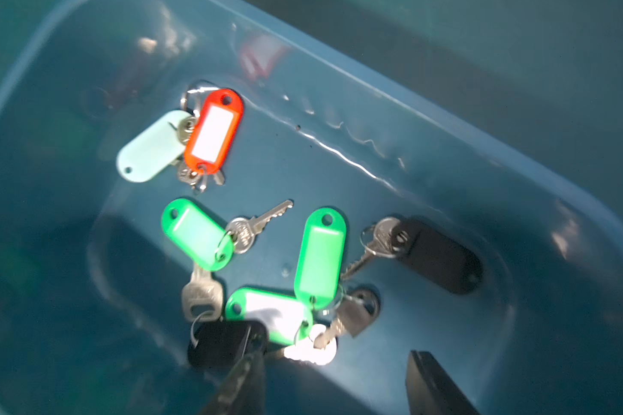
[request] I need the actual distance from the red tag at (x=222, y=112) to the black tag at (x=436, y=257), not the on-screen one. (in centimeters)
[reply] distance from the red tag at (x=222, y=112) to the black tag at (x=436, y=257) is roughly 13.4 centimeters
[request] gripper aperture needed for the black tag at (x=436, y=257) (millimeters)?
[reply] The real-world width of the black tag at (x=436, y=257) is close to 22 millimeters.
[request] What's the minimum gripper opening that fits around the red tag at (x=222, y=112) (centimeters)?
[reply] For the red tag at (x=222, y=112), the width is 2.1 centimeters.
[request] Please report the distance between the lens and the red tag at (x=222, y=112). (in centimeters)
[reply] Measured from the camera, the red tag at (x=222, y=112) is 15.8 centimeters away.
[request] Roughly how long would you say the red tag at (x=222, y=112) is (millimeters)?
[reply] The estimated length of the red tag at (x=222, y=112) is 45 millimeters.
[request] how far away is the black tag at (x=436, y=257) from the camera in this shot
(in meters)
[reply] Along the camera's viewing axis, the black tag at (x=436, y=257) is 0.145 meters out.
